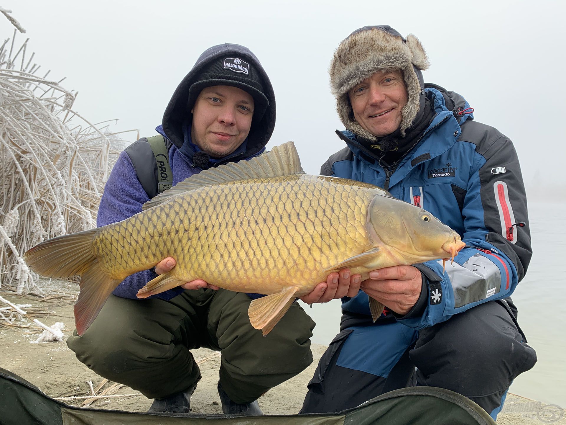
**What's the depth of the man wearing black beanie @ (202, 310) in this frame?**
Roughly 1.36 m.

**which one is more distant the large common carp @ (248, 237) or the black beanie hat @ (233, 78)**
The black beanie hat, I'd say.

**How far into the scene is the fur trapper hat @ (372, 60), counting from the camera?**
Its depth is about 1.42 m.

**does pixel (375, 108) sit closer to the lens than pixel (376, 261) does
(Y/N)**
N

